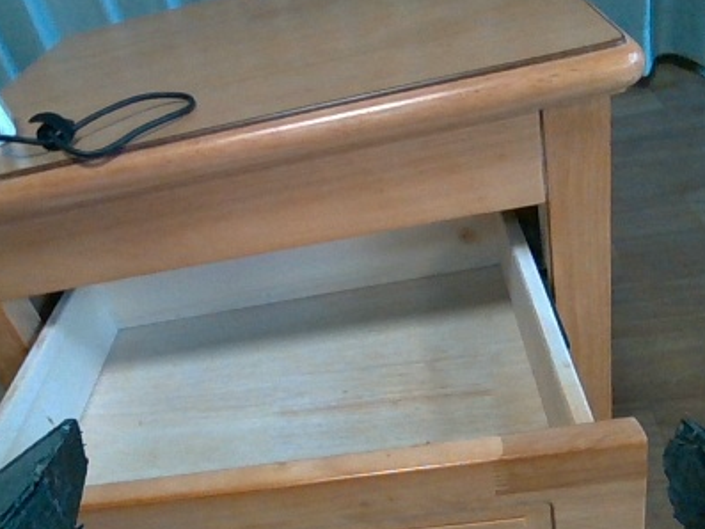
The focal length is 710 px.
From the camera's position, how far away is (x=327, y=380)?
1.629 ft

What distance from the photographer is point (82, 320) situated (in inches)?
21.30

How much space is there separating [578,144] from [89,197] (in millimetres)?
285

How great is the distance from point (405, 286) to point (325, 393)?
0.120 m

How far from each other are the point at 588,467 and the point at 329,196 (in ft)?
0.702

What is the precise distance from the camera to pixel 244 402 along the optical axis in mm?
495

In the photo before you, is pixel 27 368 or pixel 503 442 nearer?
pixel 503 442

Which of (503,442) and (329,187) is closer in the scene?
(503,442)

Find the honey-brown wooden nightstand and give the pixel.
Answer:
[320,20]

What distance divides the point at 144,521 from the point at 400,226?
8.86 inches

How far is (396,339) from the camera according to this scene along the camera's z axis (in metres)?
0.515

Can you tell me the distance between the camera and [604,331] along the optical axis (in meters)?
0.483

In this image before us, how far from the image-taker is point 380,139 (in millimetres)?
399

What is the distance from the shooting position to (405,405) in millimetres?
460

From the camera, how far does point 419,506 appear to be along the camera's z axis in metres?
0.300

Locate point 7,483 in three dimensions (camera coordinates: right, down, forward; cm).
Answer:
(-4.0, 2.5, 7.8)

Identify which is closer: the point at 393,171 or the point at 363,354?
the point at 393,171

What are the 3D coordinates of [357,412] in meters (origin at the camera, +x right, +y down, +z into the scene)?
(0.003, 0.098, 0.465)
